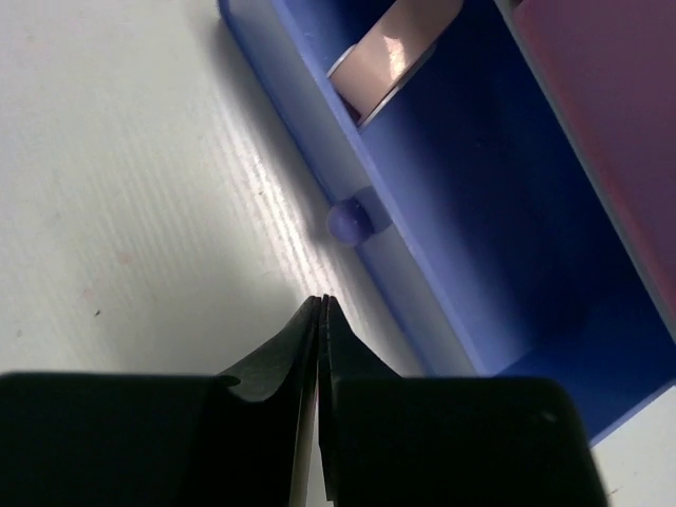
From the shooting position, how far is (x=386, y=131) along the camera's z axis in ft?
0.67

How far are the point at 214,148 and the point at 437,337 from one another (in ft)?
0.42

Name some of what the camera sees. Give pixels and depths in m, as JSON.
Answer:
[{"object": "wide blue drawer", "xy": [444, 211], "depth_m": 0.210}, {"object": "knob", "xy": [349, 220], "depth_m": 0.159}]

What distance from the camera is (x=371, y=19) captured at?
0.20 m

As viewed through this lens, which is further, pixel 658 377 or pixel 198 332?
pixel 198 332

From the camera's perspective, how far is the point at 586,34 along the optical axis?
112 mm

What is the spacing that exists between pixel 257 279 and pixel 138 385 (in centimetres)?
16.4

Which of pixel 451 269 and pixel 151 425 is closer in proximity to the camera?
pixel 151 425

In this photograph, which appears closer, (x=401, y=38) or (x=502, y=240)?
(x=401, y=38)

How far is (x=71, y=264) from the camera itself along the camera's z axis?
180mm

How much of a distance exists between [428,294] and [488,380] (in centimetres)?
10.4

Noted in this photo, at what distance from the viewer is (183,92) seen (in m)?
0.19

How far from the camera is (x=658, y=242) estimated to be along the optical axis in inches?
5.06

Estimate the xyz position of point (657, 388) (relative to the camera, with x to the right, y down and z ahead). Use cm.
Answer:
(11.7, 4.7, 15.0)

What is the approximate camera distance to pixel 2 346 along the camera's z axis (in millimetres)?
176

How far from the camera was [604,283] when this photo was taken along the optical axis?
0.23 meters

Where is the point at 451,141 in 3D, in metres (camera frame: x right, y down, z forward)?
(0.058, -0.060, 0.210)

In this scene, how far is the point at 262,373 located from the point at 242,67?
16.2 centimetres
